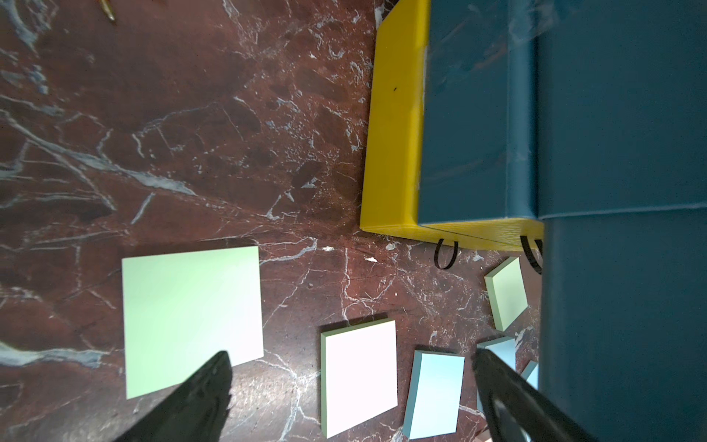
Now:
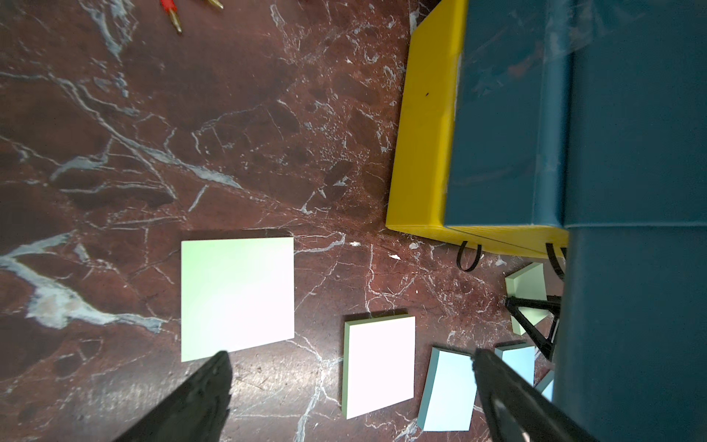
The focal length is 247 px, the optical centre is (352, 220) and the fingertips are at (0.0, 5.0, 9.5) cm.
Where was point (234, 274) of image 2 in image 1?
[189, 292]
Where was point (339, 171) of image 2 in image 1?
[307, 172]
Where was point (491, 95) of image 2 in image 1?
[457, 85]
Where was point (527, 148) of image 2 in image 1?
[497, 138]
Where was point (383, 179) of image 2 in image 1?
[355, 179]
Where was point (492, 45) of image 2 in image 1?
[456, 36]
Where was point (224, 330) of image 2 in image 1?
[180, 355]
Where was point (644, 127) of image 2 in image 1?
[612, 109]
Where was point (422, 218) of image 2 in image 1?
[396, 218]
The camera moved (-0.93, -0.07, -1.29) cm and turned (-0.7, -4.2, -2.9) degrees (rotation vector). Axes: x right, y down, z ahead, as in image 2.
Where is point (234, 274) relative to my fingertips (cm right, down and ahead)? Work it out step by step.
In image 1: (189, 292)
Lens distortion: small
Without the rotation = (189, 292) rotated by (0.7, 4.2, 2.9) degrees = (211, 278)
Parallax in x = 211 - 234 = -23 px
Pixels from centre = 211 - 352 = -141 px
Depth = (focal length * move right - pixels from centre * move ahead) / parallax = (247 * (-0.93) - (-141) * (-1.29)) / (-23) = (-229.71 - 181.89) / (-23) = -411.6 / (-23) = 17.9 cm
Right of the camera ~ -8.6 cm
Down from the camera ~ 3.7 cm
Offset = (right, down, depth) - fingertips = (-8.6, 3.7, 17.9) - (0.0, 5.0, 9.5) = (-8.6, -1.3, 8.4) cm
If I closed now, would that point be between the fingertips? no
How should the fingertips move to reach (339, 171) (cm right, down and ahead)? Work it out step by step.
In image 1: (307, 172)
Lens distortion: small
Without the rotation = (307, 172) rotated by (0.7, 4.2, 2.9) degrees = (328, 168)
Parallax in x = 328 - 339 = -11 px
Pixels from centre = 328 - 352 = -24 px
Depth = (focal length * move right - pixels from centre * move ahead) / parallax = (247 * (-0.93) - (-24) * (-1.29)) / (-11) = (-229.71 - 30.96) / (-11) = -260.67 / (-11) = 23.7 cm
Right of the camera ~ -1.2 cm
Down from the camera ~ -4.4 cm
Offset = (right, down, depth) - fingertips = (-1.2, -4.4, 23.7) - (0.0, 5.0, 9.5) = (-1.2, -9.4, 14.2) cm
If I closed now, would that point be between the fingertips? no
